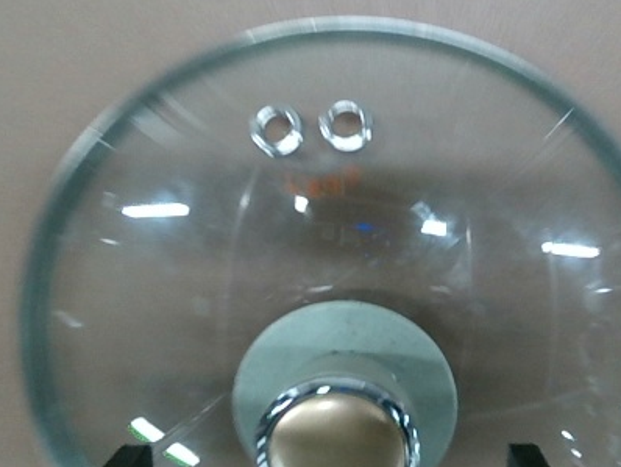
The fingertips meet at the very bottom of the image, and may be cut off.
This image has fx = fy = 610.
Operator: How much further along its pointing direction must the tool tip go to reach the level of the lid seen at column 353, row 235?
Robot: About 44mm.
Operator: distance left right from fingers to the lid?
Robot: Roughly 5mm right.
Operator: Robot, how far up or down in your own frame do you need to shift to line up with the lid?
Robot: Moving 57mm up aligns it.
